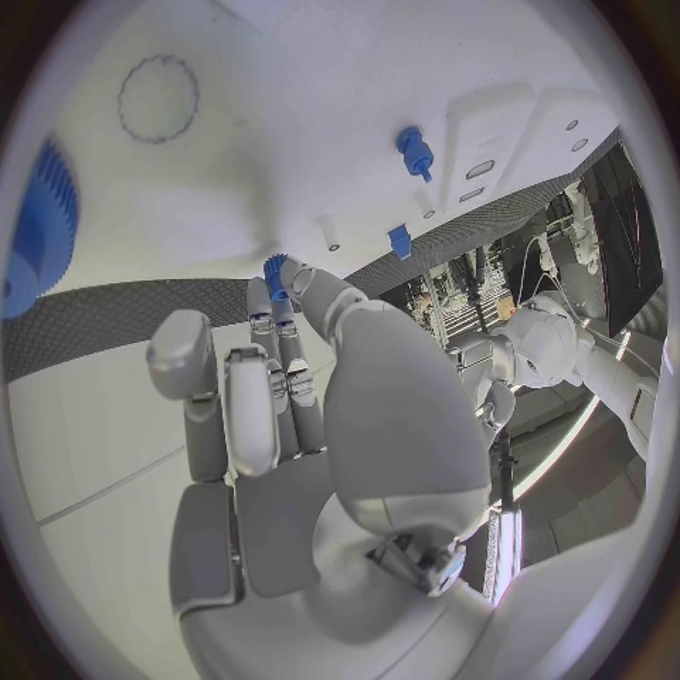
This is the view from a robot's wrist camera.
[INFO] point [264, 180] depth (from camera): 7.1cm.
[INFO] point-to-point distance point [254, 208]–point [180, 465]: 104.3cm.
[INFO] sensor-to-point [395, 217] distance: 15.5cm.
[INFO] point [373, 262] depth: 27.9cm.
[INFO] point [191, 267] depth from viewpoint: 10.0cm.
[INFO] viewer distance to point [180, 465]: 66.6cm.
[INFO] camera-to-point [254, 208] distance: 8.4cm.
